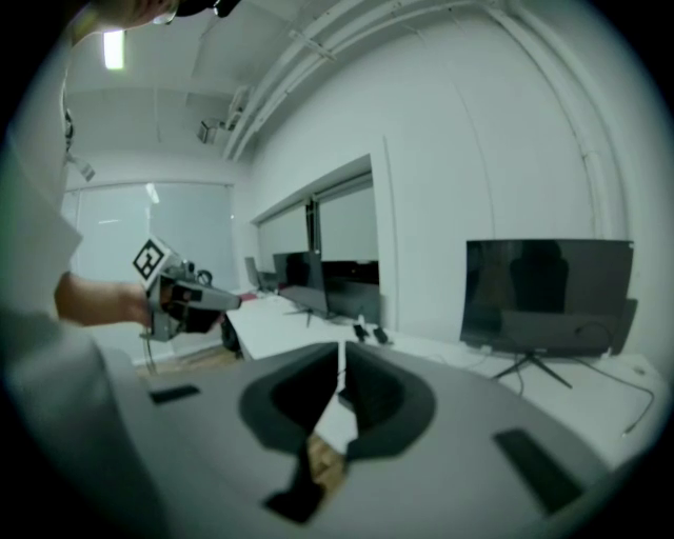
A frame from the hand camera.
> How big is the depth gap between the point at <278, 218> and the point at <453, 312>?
4.3 feet.
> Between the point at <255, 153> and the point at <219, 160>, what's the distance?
2.0 feet.
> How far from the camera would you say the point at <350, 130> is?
3.1 feet.
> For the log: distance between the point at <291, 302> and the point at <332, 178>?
3.8 feet.
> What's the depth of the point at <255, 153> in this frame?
7.2 feet.
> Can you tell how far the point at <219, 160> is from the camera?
6.4 feet.
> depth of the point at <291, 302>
4.7 feet.
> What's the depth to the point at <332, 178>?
3.8 feet.
